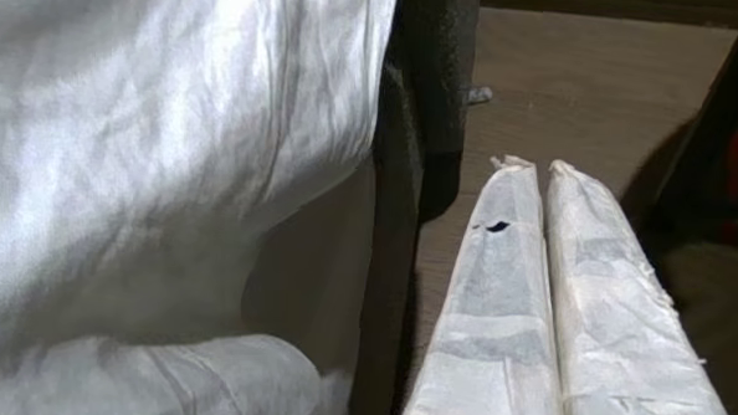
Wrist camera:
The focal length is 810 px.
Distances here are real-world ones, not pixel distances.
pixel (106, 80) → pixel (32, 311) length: 2.0 in.
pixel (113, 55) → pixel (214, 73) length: 0.9 in.
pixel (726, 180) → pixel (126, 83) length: 29.1 in.
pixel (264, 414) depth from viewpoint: 8.8 in.
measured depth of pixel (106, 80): 7.0 in.
